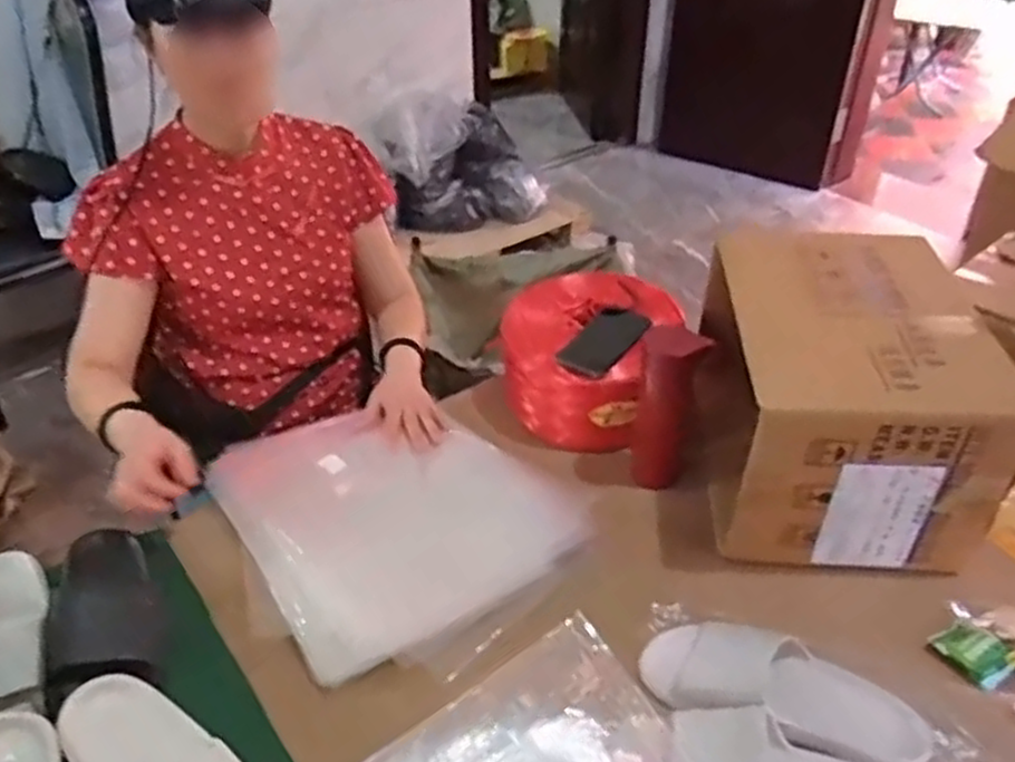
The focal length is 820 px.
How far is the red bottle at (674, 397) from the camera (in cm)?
102.9
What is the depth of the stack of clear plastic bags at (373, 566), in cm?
100.5
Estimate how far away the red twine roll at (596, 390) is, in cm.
117.7
